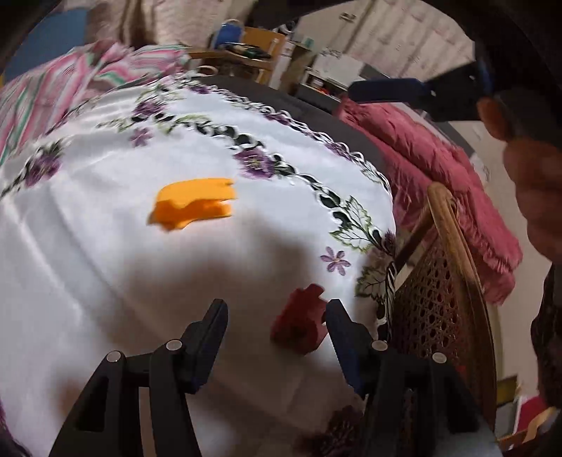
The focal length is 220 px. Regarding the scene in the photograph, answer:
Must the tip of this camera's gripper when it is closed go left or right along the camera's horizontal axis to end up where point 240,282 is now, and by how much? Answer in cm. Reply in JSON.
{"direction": "left", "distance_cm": 2.5}

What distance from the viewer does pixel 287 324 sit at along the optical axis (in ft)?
0.42

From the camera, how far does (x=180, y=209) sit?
0.15 m

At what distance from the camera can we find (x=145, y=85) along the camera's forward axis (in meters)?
0.30

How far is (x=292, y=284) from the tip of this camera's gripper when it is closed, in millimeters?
33

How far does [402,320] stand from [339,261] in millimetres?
99

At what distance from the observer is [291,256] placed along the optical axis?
17.7cm

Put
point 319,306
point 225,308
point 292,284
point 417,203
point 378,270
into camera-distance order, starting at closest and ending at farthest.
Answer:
point 225,308, point 319,306, point 292,284, point 378,270, point 417,203

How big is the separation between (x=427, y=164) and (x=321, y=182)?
927 millimetres

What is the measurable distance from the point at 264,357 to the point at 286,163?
221 mm

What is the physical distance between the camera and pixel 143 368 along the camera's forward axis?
0.06 m

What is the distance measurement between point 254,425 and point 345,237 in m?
0.18

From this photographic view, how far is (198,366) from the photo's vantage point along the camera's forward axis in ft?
0.22

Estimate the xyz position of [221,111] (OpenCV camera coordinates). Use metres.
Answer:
(-0.094, -0.229, 0.309)

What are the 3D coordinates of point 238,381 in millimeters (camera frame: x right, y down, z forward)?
(-22, 80, 107)

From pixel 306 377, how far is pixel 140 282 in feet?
0.41

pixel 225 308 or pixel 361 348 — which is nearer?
pixel 361 348

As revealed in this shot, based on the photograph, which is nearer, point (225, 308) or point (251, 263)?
point (225, 308)

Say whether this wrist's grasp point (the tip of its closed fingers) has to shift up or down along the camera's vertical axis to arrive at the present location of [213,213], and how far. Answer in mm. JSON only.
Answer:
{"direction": "up", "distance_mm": 61}

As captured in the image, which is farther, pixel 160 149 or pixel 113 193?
pixel 160 149

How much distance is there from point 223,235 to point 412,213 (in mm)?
1034

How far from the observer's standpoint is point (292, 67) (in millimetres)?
1824

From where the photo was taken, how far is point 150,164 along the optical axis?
189 mm

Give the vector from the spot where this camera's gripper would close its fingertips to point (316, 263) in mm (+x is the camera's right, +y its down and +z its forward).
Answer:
(34, -20, 50)

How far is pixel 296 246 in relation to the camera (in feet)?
0.61

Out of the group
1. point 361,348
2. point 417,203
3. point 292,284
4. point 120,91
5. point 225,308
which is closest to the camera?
point 361,348

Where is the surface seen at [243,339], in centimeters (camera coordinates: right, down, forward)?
(-2.1, 5.8, 12.5)
